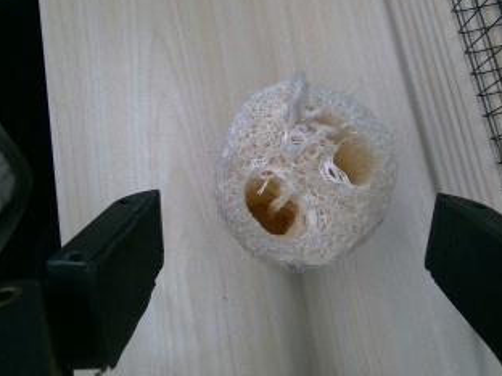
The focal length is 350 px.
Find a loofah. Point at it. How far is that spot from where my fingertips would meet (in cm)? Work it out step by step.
Where the fingertips would meet: pixel (287, 203), depth ≈ 11.2 cm
Loofah: pixel (304, 190), depth ≈ 11.5 cm
Forward = object depth - fingertip depth = 11.5 - 11.2 = 0.3 cm
Right of the fingertips ≈ 0.6 cm
Down from the fingertips ≈ -0.4 cm
Total distance = √(forward² + right² + down²) = √(0.3² + 0.6² + (-0.4)²) = 0.8 cm
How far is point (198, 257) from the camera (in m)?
0.19
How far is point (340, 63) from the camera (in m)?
0.20
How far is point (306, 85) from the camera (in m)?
0.11
